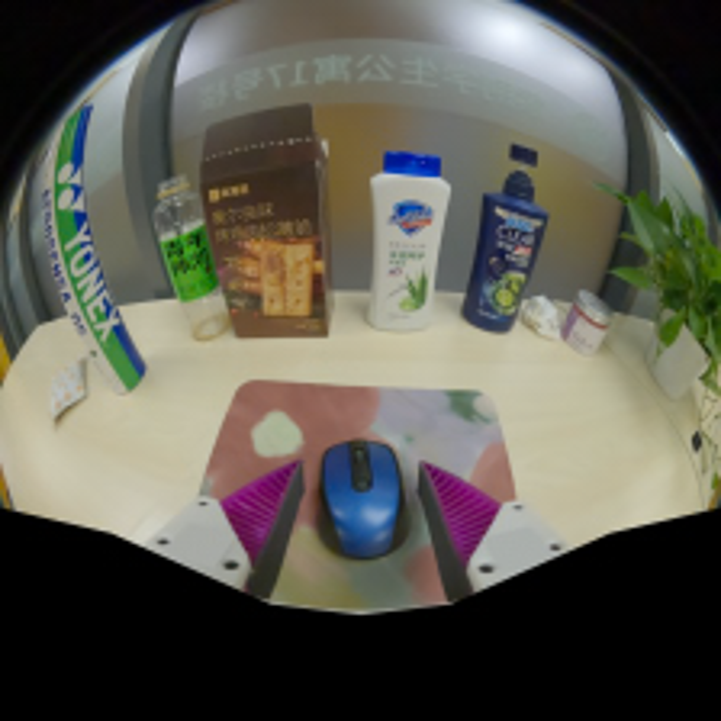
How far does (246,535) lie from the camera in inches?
3.33

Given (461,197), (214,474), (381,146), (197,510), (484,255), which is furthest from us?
(461,197)

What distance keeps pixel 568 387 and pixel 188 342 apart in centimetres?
48.4

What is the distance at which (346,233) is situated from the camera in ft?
1.465

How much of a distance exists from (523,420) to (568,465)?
6.9 centimetres

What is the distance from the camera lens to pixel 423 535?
16.7cm

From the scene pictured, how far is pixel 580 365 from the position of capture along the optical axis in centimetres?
29.4

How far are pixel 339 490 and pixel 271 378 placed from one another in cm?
15.5

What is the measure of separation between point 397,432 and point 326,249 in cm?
19.5

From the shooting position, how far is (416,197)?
226 mm

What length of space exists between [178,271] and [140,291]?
435 mm

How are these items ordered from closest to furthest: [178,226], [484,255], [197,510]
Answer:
1. [197,510]
2. [178,226]
3. [484,255]

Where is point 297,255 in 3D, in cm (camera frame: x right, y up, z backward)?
(-6.1, 10.0, -25.6)

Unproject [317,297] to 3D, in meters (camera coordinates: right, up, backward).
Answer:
(-0.046, 0.065, -0.291)

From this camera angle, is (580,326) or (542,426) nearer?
(542,426)

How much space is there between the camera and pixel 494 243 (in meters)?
0.265

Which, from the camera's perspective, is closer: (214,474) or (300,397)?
(214,474)

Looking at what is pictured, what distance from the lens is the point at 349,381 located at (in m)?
0.278

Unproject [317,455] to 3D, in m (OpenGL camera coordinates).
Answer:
(-0.035, -0.077, -0.216)

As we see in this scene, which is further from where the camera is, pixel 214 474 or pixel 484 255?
pixel 484 255

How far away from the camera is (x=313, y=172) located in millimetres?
199

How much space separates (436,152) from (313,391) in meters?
0.396

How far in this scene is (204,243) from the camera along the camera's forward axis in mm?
261
